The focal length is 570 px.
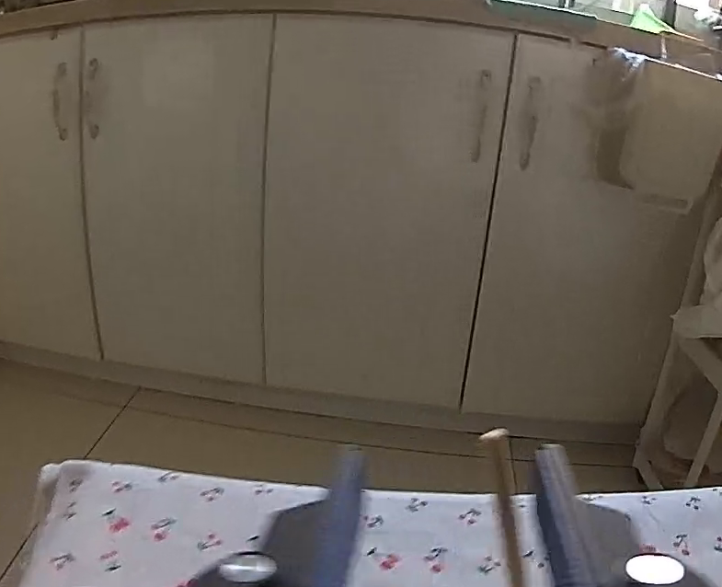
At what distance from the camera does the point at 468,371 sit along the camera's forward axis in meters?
0.997

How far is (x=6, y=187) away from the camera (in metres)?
0.983

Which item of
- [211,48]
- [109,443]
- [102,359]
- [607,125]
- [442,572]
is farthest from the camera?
[102,359]

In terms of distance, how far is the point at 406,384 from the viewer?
3.376 ft

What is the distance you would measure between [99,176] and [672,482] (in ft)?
3.740

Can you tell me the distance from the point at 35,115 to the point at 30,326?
1.496 ft

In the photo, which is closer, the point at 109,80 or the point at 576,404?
the point at 109,80

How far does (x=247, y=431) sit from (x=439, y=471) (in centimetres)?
36.8

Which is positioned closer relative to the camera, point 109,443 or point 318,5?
point 318,5

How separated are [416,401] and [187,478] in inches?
29.02

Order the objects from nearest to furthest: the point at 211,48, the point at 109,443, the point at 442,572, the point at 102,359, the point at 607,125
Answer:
the point at 442,572
the point at 607,125
the point at 211,48
the point at 109,443
the point at 102,359

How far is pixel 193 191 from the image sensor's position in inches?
36.94

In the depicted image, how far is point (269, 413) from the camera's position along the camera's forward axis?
1.107m

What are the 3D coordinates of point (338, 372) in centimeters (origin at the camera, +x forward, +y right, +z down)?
(104.0, -4.3, 14.4)

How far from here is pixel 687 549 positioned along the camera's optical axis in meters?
0.286

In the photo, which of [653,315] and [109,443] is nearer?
[653,315]

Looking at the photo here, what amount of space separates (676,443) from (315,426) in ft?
2.188

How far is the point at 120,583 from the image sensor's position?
25.9 cm

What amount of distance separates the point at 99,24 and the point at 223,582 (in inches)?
40.36

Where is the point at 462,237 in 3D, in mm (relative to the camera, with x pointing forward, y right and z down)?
(901, 162, -90)

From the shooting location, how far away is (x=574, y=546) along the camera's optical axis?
0.074 metres

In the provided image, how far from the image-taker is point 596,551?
0.072m

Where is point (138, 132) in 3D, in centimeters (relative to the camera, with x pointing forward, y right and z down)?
(90.9, -39.3, -27.9)
